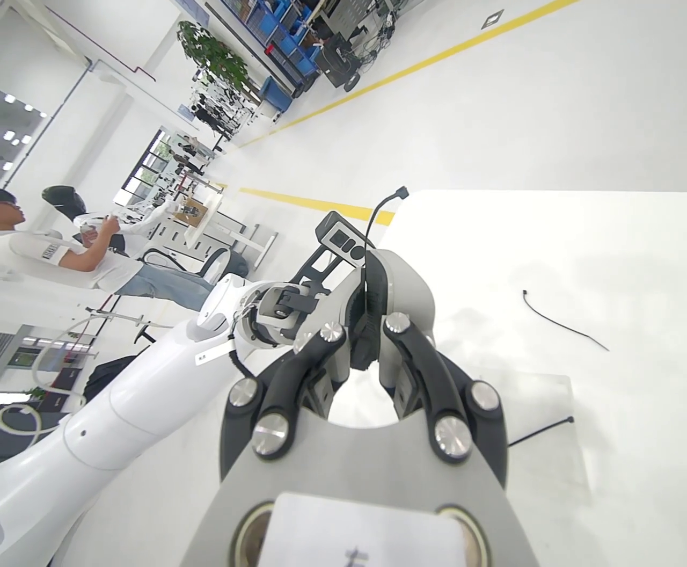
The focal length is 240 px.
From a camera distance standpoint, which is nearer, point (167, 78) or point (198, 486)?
point (198, 486)

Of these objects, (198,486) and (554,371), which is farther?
(198,486)

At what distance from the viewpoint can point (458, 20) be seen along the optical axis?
206.9 centimetres

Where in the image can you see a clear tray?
(556,398)

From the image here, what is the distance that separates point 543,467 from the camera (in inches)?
9.07

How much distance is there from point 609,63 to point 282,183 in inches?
119.01

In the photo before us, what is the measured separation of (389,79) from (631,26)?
73.12 inches

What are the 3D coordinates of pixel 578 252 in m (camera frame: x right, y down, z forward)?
(0.257, -0.016, 0.287)

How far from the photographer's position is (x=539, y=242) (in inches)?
12.58

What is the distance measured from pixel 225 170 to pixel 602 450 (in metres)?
6.65

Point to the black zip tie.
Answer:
[367,236]

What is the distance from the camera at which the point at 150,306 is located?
3.99 metres

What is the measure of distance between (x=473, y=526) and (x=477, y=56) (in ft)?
7.86

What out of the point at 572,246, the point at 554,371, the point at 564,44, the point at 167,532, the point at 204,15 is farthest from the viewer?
the point at 204,15

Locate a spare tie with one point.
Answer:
[540,432]

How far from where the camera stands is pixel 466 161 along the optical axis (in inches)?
53.49

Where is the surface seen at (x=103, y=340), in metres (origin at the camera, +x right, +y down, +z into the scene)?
(-4.508, 1.298, 4.145)

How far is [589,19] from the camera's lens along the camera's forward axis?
124.1cm

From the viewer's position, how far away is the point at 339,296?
104 millimetres

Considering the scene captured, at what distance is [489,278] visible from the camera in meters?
0.34
